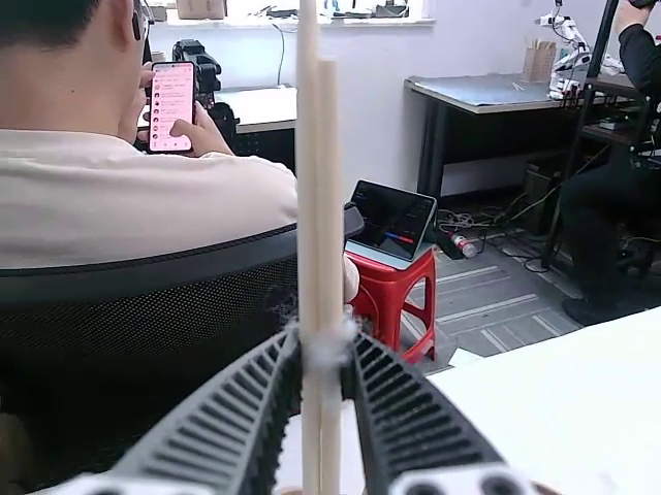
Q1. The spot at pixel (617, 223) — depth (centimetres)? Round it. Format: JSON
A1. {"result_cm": 179}

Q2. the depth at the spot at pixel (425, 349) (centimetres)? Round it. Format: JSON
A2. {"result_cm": 158}

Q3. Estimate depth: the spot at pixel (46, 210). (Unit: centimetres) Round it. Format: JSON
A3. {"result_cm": 43}

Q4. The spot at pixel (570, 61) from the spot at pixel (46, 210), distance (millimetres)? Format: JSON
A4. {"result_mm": 2238}

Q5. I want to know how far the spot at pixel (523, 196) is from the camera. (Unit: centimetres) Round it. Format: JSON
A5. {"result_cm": 257}

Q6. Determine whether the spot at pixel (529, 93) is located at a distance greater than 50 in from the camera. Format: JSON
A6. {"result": true}

